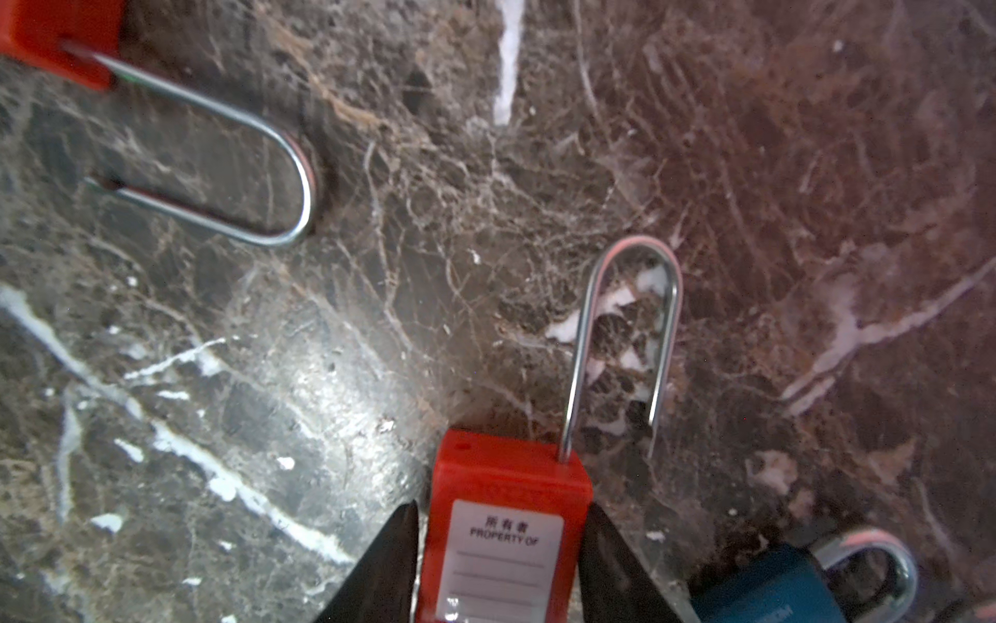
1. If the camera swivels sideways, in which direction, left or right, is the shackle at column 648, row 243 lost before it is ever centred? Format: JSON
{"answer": "left"}
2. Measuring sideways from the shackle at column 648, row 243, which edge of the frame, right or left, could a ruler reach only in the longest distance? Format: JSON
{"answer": "left"}
